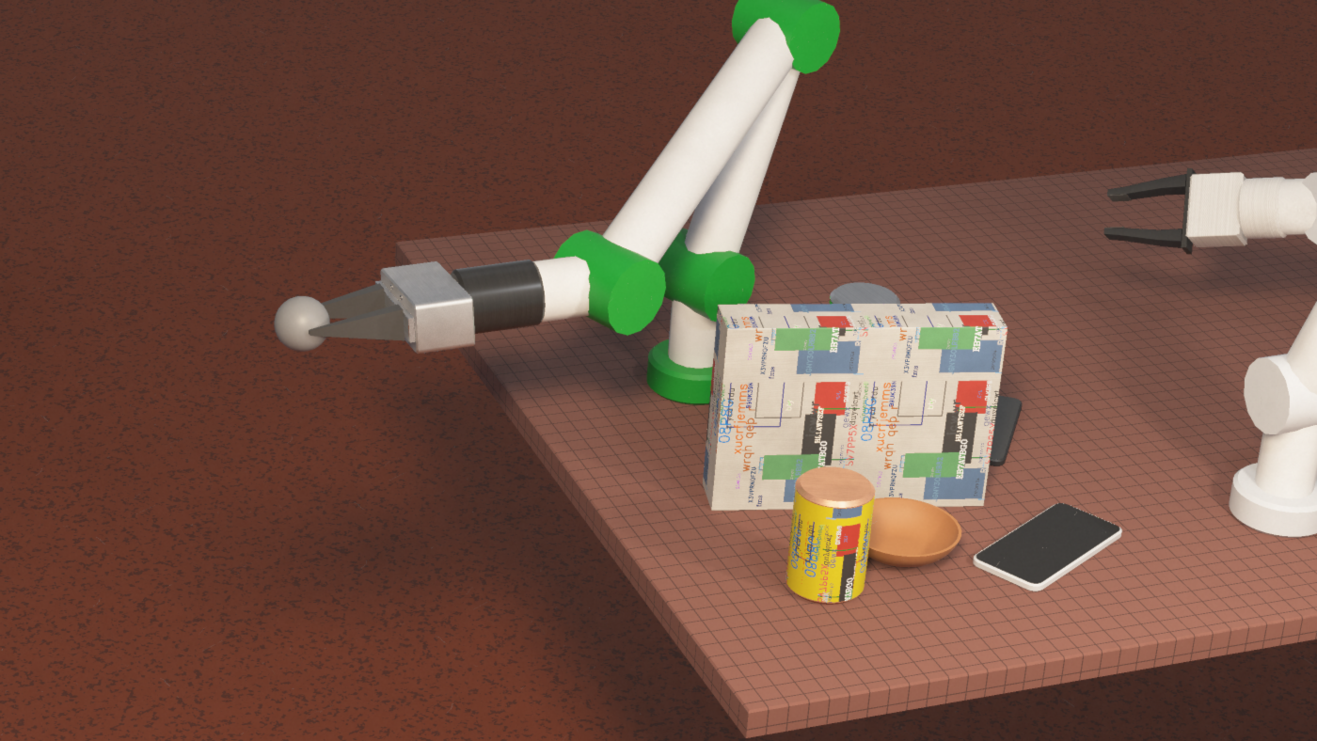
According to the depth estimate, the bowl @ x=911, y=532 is 2.89 metres from the camera.
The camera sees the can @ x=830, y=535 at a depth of 2.73 metres.
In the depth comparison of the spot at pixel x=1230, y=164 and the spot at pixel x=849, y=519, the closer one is the spot at pixel x=849, y=519.
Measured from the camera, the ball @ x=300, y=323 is 2.68 metres away.
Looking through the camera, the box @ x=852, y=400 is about 2.88 metres away.
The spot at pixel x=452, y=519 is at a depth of 4.39 metres.
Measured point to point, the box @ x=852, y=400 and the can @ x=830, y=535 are 0.19 metres apart.
